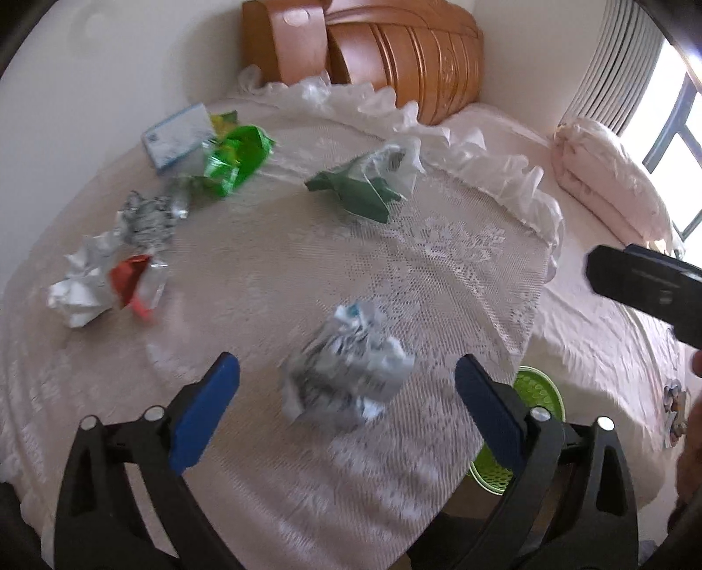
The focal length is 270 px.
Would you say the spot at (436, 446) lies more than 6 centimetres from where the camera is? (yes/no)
Yes
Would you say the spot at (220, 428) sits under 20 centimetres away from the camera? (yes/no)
Yes
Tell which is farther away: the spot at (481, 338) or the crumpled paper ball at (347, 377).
The spot at (481, 338)
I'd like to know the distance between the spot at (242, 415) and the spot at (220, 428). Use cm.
1.7 centimetres
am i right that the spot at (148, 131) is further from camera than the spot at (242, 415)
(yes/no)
Yes
